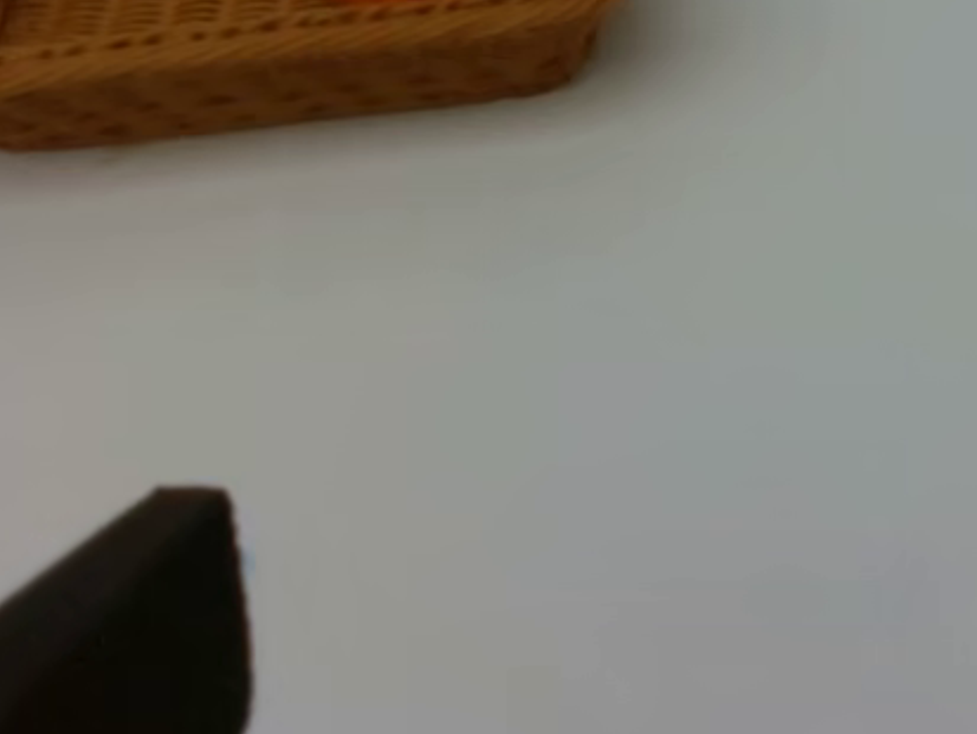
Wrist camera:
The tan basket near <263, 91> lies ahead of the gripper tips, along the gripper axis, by 394 mm.
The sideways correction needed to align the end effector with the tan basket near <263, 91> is 163 mm left.
